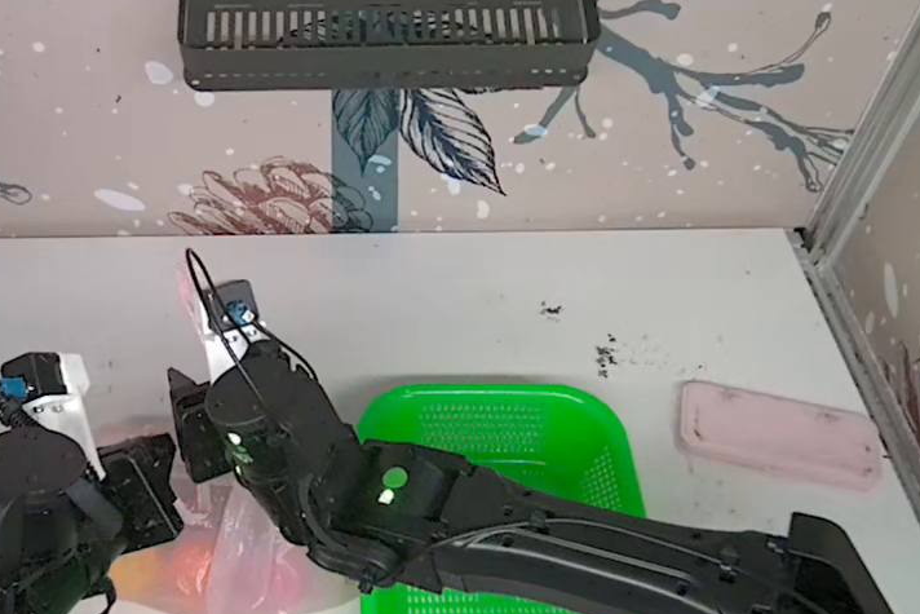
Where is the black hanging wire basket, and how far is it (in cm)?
(234, 35), 96.3 cm
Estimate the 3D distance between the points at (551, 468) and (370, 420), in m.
0.205
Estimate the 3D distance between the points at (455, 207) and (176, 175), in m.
0.373
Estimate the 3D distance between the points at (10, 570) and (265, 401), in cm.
16.6
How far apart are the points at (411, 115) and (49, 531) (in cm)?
80.5
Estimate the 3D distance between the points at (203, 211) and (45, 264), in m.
0.222
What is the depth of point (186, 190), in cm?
123.7
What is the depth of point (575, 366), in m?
1.116
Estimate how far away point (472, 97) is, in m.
1.150
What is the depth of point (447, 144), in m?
1.196
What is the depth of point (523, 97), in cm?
114.9
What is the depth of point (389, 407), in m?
0.974
